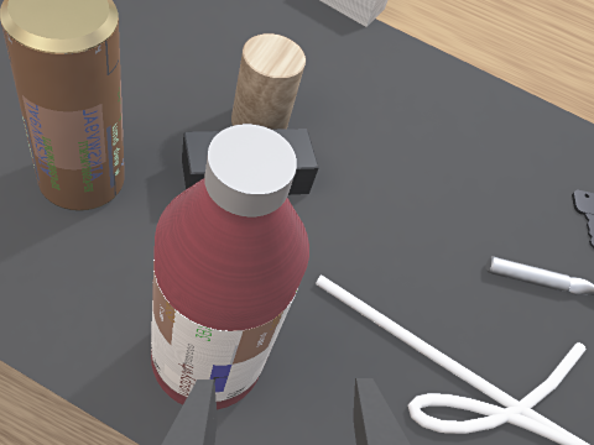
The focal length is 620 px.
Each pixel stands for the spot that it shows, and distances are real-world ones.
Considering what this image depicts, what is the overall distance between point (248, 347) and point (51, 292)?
145 mm

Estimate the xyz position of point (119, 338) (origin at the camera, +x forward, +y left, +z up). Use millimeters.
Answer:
(345, 99, -64)

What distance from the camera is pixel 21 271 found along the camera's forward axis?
35.5 centimetres

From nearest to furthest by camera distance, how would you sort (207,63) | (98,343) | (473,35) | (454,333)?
1. (98,343)
2. (454,333)
3. (207,63)
4. (473,35)

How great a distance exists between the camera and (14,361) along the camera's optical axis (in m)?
0.326

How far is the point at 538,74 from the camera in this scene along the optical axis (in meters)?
0.555

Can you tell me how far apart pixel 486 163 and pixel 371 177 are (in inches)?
3.82

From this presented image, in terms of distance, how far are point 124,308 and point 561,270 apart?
0.962 feet

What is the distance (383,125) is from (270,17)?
139 millimetres

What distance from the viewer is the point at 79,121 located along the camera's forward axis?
317 millimetres

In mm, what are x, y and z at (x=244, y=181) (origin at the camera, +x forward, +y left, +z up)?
(202, 17, 13)

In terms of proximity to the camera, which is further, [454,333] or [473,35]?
[473,35]

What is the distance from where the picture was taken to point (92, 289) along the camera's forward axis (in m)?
0.357

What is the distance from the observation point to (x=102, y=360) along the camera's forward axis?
1.102 ft

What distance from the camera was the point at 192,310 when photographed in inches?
9.44

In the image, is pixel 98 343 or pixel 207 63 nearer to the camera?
pixel 98 343

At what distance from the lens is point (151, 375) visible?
13.27 inches
